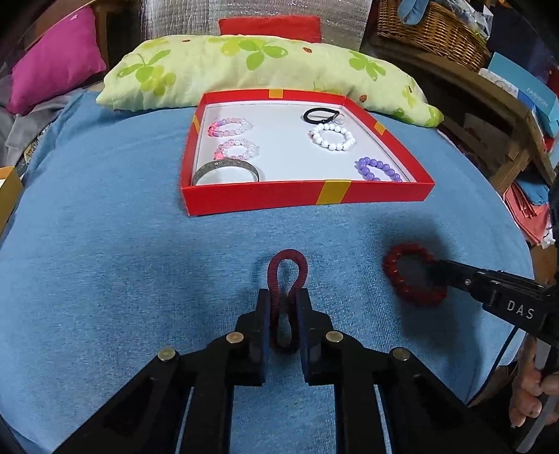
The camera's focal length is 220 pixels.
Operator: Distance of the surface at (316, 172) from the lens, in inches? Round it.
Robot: 9 inches
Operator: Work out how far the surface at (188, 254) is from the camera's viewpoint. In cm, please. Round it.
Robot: 15 centimeters
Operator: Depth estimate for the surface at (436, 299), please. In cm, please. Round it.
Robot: 14 centimeters
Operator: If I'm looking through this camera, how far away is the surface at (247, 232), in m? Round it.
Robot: 0.17 meters
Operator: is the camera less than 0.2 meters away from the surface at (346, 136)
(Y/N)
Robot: N
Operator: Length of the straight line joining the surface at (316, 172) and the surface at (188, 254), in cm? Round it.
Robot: 15 centimeters
